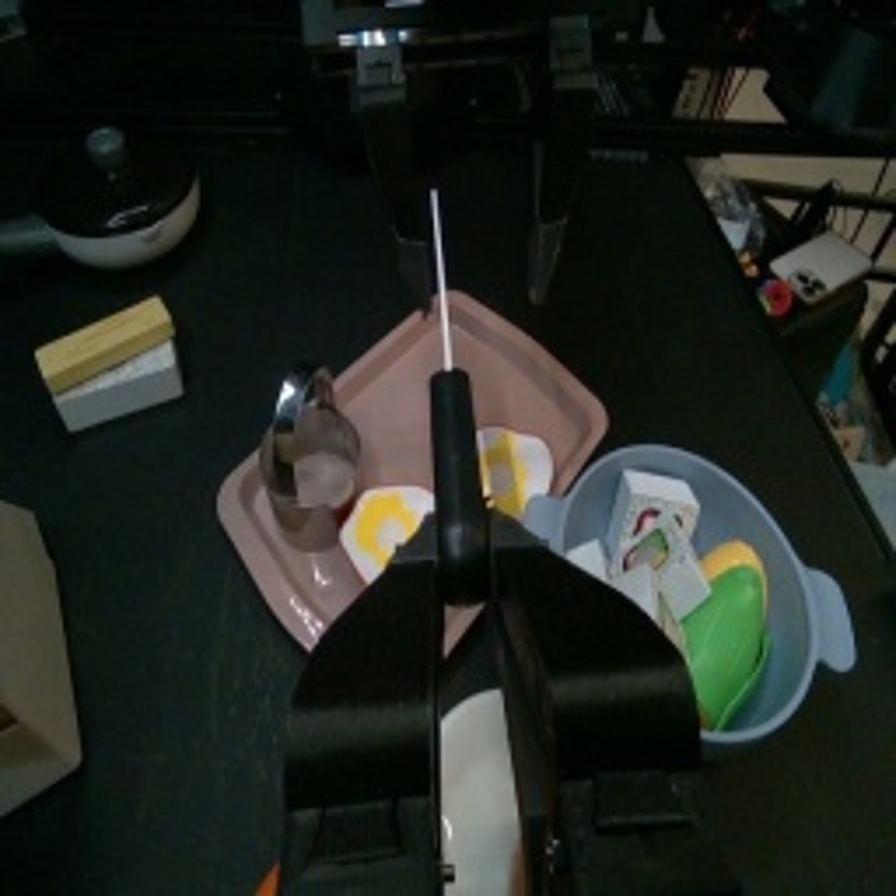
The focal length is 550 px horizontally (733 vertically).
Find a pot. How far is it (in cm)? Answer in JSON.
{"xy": [106, 204], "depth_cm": 37.7}
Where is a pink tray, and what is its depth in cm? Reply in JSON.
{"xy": [519, 386], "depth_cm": 36.6}
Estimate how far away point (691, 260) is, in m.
0.450
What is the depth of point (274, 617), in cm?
28.3
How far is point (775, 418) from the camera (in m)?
0.372
